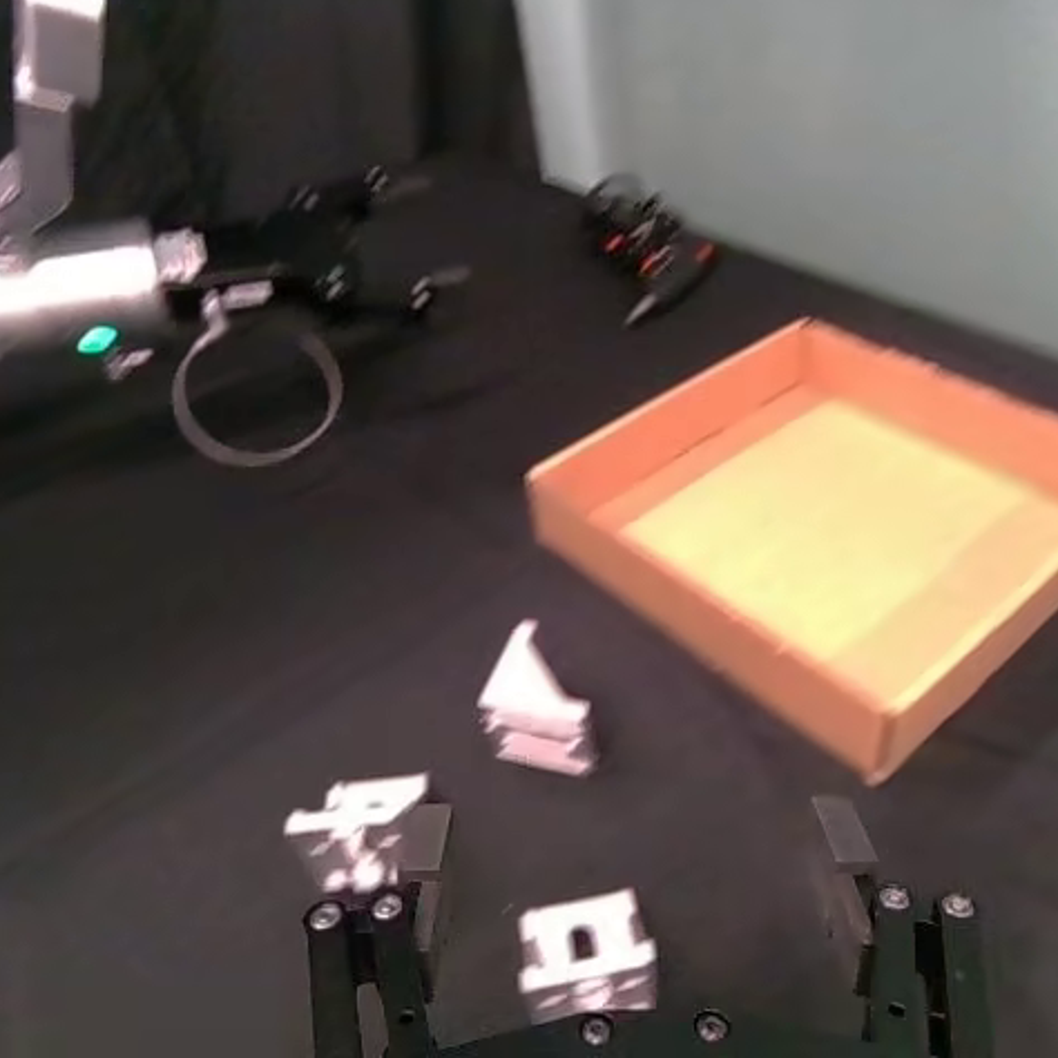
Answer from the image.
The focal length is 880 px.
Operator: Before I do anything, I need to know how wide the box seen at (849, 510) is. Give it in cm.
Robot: Approximately 20 centimetres
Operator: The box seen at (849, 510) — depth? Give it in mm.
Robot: Approximately 432 millimetres
